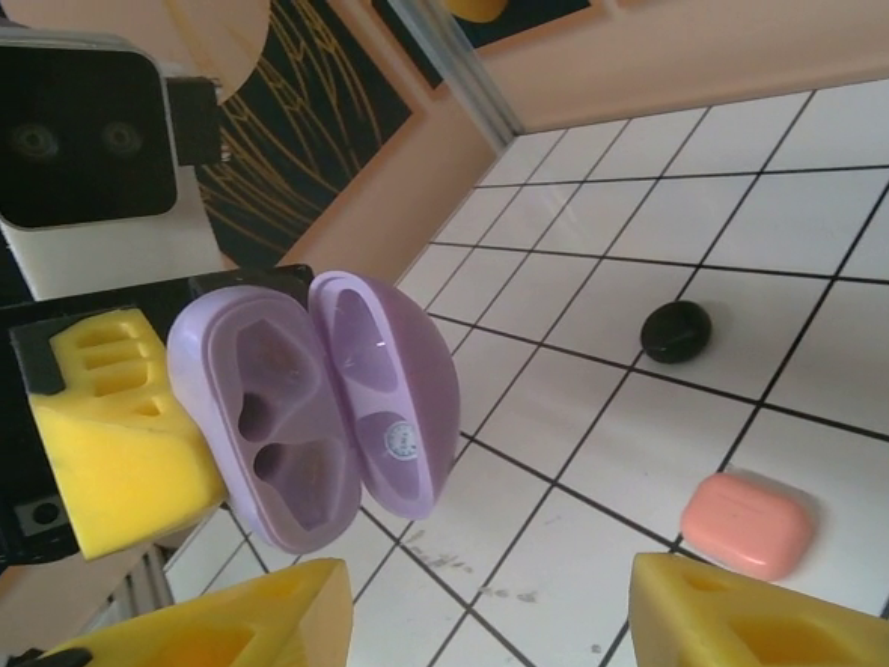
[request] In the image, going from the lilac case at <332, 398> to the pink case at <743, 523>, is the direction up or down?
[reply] Down
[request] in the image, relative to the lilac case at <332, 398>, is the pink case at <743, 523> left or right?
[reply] Right
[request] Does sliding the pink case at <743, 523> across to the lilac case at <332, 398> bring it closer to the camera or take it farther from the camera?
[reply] Closer
